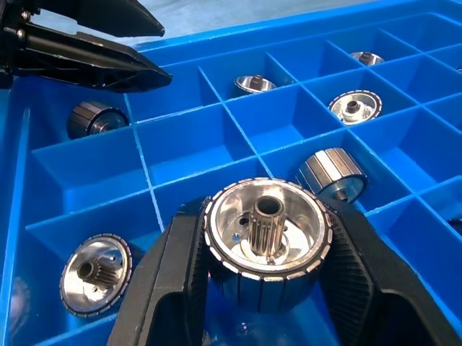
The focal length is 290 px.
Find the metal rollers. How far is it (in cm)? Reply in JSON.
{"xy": [268, 241], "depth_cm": 7.8}
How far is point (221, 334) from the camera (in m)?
0.11
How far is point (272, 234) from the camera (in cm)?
7.7
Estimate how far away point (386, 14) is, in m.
0.21
